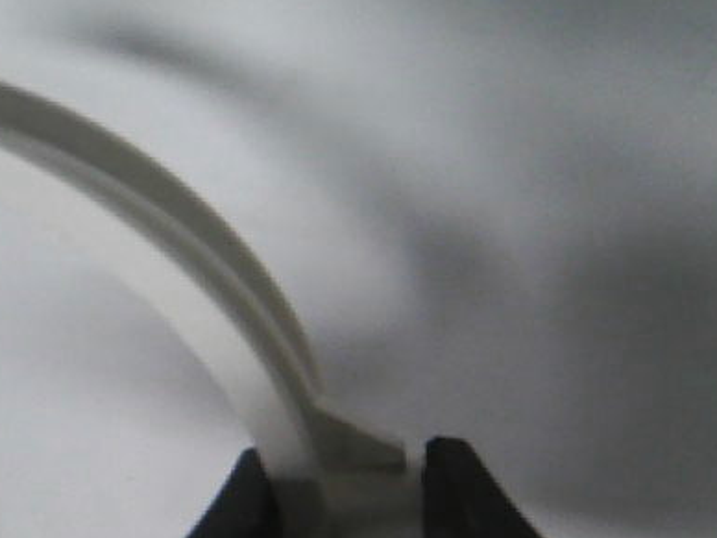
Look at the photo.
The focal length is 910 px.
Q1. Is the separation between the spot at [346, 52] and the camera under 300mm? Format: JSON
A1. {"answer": true}

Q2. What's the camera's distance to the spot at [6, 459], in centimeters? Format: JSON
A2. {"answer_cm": 18.6}

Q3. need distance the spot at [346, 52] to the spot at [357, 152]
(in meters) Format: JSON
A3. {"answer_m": 0.017}

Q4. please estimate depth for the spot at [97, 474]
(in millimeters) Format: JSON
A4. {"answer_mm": 186}

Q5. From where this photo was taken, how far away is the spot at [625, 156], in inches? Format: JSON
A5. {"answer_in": 6.0}

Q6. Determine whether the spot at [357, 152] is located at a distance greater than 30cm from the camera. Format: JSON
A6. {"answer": false}

